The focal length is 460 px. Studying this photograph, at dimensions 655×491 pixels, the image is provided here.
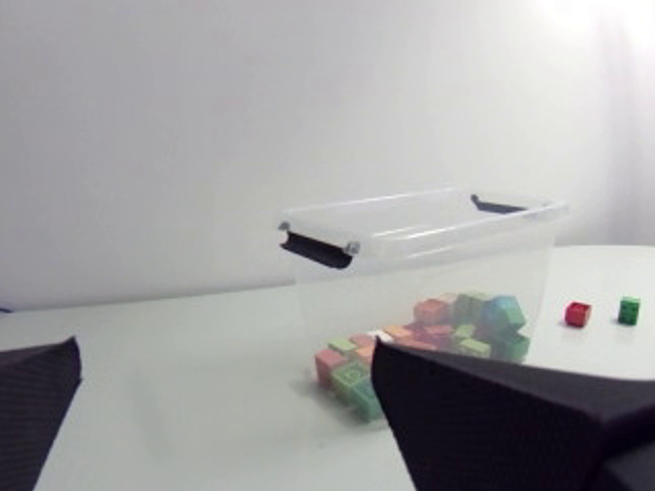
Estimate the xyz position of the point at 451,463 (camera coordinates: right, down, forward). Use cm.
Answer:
(2.5, 4.0, 7.8)

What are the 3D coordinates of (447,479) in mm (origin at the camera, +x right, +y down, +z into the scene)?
(24, 43, 78)

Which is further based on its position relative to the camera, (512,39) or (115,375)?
(512,39)

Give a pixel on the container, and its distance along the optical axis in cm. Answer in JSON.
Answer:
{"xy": [428, 236], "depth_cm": 34.7}

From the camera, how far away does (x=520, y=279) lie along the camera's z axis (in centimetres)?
43.8

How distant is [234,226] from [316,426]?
17.77 inches

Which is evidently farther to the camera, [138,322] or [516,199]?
[138,322]

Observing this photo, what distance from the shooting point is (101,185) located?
0.691m

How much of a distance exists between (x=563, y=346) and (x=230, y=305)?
19.78 inches

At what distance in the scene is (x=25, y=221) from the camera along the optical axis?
2.173 feet

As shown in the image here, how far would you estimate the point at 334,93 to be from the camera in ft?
2.553

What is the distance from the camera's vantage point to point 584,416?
5.0 cm

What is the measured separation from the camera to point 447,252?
0.372 metres

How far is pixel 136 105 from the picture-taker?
0.680 metres

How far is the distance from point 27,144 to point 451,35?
0.802 metres

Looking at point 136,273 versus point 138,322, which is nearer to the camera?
point 138,322

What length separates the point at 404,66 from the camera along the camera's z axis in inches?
31.74

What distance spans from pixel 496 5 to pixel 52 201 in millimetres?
946
